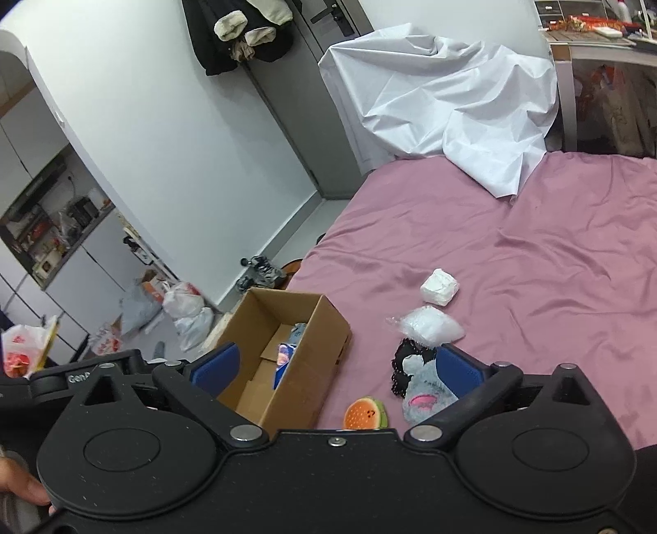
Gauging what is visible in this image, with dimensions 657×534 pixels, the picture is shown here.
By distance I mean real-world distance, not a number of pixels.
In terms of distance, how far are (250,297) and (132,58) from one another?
132.1cm

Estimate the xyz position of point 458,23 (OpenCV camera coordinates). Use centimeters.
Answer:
(39.2, -79.2, 68.4)

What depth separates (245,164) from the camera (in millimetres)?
1462

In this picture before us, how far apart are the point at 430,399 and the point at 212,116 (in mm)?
1506

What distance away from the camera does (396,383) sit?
344mm

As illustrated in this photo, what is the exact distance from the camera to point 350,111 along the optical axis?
0.825 m

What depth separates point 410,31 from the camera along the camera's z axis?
74.8 cm

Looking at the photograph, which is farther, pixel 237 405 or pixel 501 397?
pixel 237 405

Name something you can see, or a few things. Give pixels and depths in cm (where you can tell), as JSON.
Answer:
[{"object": "white wad", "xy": [439, 288], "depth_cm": 38.1}, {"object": "open cardboard box", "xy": [325, 353], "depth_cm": 37.5}, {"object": "desk", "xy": [595, 54]}, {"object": "burger-shaped plush", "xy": [365, 413], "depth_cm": 31.7}]

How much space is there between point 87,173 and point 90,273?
90.3 centimetres

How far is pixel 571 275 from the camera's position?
0.307 meters

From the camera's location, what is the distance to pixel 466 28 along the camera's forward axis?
68.2cm

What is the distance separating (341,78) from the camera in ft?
2.391

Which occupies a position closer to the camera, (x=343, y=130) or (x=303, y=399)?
(x=303, y=399)

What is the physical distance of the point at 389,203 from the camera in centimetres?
62.1

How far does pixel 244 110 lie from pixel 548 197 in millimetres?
1473

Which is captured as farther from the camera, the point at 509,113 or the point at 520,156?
the point at 509,113

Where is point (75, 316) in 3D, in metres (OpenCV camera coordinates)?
(-2.068, 0.368, 1.746)
